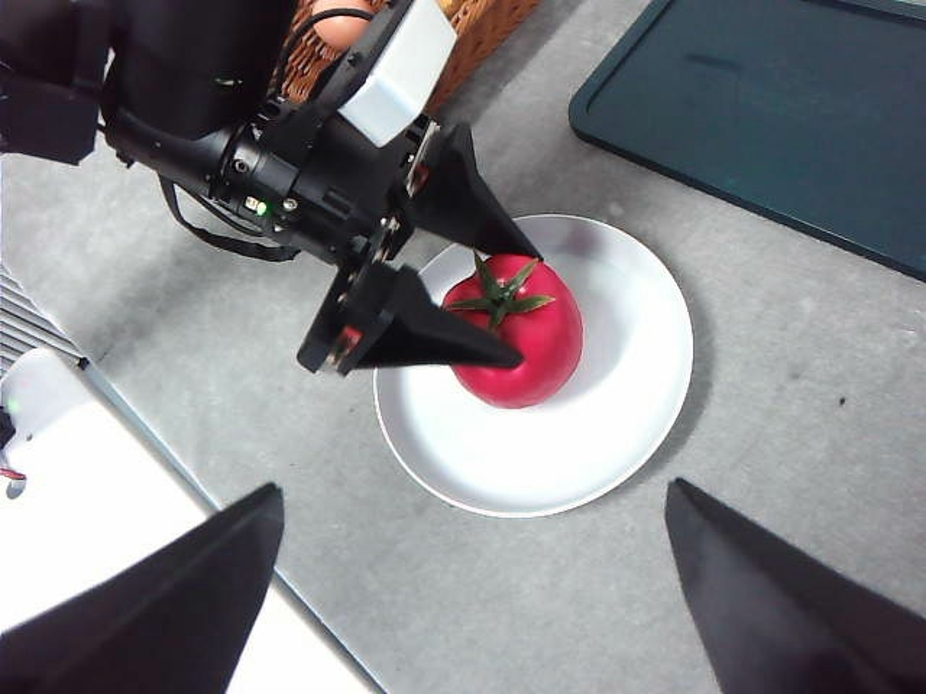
Sideways adjustment for the tomato @ x=536, y=340?
Answer: Approximately 1.2 inches right.
What's the along-axis gap between the gripper tips and the tomato @ x=536, y=340?
Answer: 8.0 inches along the approach axis.
